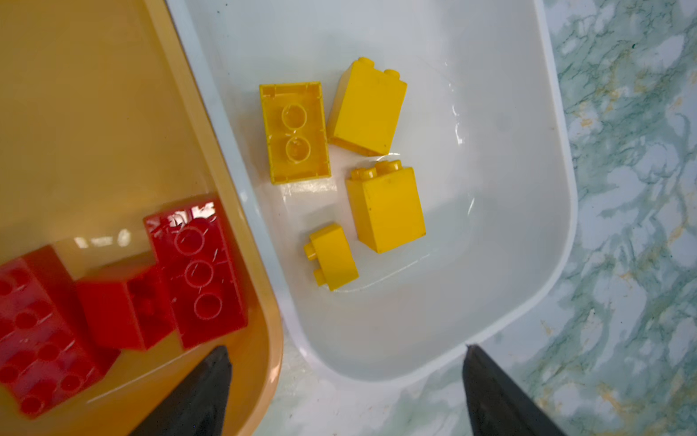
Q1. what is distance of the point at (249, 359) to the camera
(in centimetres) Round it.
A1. 15 cm

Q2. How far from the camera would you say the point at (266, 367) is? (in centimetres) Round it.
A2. 12 cm

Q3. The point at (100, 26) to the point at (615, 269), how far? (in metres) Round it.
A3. 0.41 m

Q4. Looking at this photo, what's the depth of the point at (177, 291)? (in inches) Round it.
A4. 6 in

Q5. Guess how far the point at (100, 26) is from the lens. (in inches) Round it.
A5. 5 in

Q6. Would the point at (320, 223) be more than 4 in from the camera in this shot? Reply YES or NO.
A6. YES

